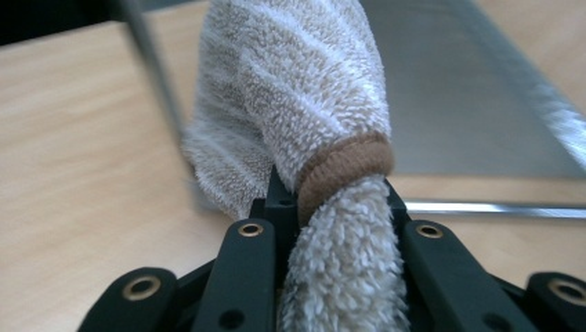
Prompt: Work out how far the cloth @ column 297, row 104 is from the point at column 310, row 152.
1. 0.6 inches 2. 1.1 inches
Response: 1

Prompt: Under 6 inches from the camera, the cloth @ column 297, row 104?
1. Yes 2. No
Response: 1

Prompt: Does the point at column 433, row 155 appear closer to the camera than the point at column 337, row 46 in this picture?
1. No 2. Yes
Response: 1

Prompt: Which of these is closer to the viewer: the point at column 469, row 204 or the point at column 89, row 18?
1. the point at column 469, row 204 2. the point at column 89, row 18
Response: 1

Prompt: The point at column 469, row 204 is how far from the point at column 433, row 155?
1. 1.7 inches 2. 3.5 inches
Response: 1

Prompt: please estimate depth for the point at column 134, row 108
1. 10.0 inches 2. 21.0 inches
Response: 1

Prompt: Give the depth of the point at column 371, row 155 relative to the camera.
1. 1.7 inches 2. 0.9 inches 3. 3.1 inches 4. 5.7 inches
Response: 3

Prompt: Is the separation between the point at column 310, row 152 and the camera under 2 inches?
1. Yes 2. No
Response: 2

